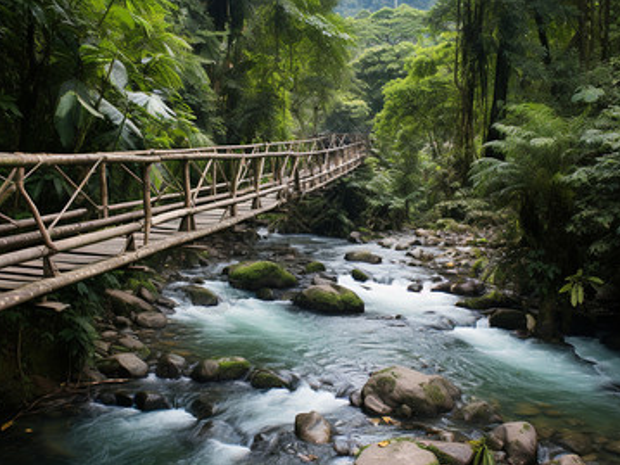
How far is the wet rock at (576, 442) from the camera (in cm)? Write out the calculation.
Endpoints: (557, 435), (592, 449)
Real size ≈ 40.5 cm
Size in pixels = √((592 − 557)² + (449 − 435)²) = 38 px
Focal length ≈ 470 px
Depth = focal length × real size ÷ size in pixels = 470 × 40.5 ÷ 38 = 500.9 cm
